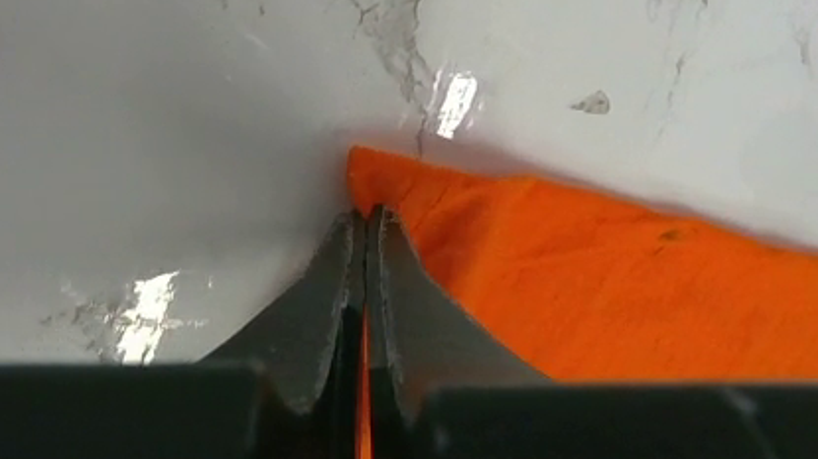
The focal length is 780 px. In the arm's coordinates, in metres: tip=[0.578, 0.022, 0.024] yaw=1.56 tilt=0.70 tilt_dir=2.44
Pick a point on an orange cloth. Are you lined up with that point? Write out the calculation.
Orange cloth: pixel (596, 284)
Where the gripper would land if it went straight down: (350, 213)
Offset right in the picture: about 0.068 m
Offset up in the picture: about -0.037 m
Picture right, in the arm's axes = (cos(yaw), sin(yaw)) = (cos(1.56), sin(1.56)) = (0.011, 1.000)
Picture up, in the arm's axes = (-sin(yaw), cos(yaw)) = (-1.000, 0.011)
Move = offset right * picture right + offset up * picture up = 0.068 * (0.011, 1.000) + (-0.037) * (-1.000, 0.011) = (0.038, 0.068) m
New position = tip + move = (0.578, 0.022) + (0.038, 0.068) = (0.616, 0.090) m
Length of the move = sqrt(0.038^2 + 0.068^2) = 0.078 m
Lined up (within 0.02 m)? 0.078 >= 0.02, so no
